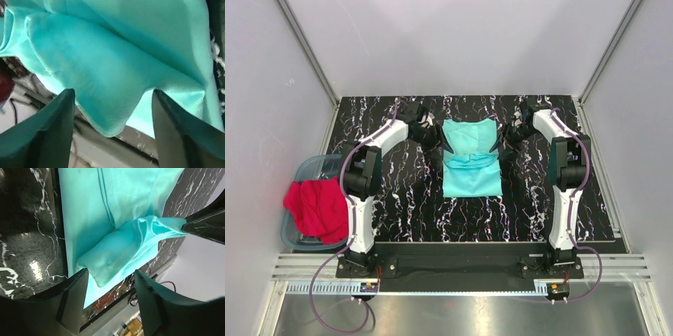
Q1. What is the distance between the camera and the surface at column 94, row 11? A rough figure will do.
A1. Roughly 179 millimetres from the viewpoint.

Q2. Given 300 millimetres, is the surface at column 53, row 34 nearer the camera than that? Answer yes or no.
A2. yes

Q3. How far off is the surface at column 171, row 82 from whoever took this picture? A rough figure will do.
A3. Approximately 170 millimetres.

